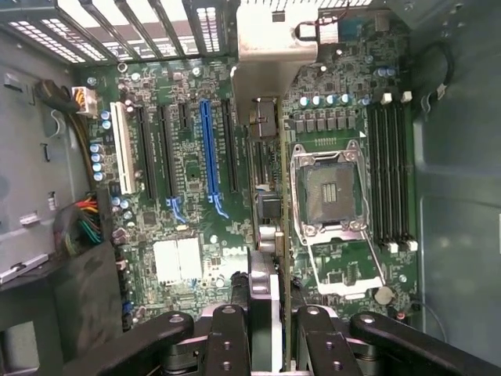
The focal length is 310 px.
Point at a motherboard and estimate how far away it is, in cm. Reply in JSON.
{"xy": [174, 160], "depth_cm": 30.3}
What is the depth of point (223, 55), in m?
0.297
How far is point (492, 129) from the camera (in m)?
0.212
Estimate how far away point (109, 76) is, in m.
0.293
